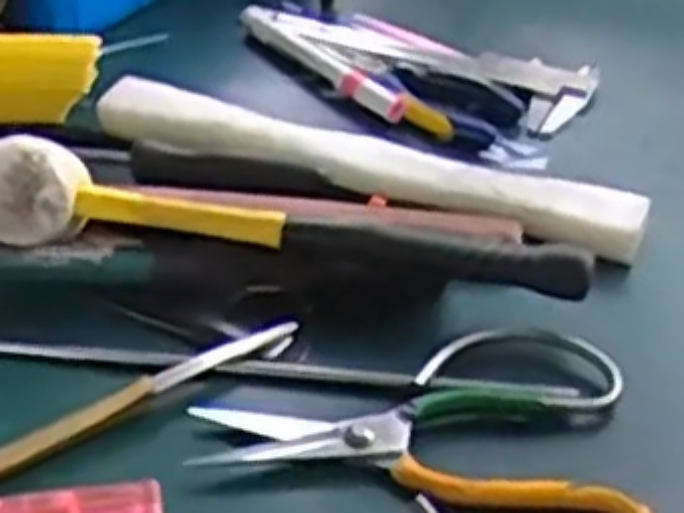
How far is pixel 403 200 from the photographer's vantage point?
667mm

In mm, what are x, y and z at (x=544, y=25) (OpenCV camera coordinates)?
(149, -170, 948)

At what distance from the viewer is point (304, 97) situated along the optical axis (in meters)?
0.780

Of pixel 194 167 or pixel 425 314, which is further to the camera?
pixel 194 167

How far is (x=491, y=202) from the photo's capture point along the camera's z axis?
0.649m

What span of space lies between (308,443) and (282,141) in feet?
0.692

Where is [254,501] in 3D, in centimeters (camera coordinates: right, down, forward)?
(-3.4, 9.6, 50.6)

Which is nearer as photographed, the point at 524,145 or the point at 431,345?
the point at 431,345

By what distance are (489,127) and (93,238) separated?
237mm

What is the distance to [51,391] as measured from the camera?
0.564 meters

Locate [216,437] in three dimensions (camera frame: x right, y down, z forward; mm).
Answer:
(-52, 75, 536)

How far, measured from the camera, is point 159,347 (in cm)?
59.8

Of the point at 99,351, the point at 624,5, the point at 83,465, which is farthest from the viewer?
the point at 624,5

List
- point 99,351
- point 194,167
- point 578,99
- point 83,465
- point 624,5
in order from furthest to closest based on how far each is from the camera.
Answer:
point 624,5, point 578,99, point 194,167, point 99,351, point 83,465

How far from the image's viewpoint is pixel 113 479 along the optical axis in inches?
20.31

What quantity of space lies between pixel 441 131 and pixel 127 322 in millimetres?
227

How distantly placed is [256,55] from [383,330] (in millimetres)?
276

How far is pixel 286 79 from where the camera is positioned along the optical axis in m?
0.793

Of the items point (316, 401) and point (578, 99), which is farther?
point (578, 99)

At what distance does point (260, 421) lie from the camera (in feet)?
1.780

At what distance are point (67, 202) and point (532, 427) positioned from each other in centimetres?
23.3

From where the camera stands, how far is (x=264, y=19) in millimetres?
824

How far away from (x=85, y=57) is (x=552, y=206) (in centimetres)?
26.9
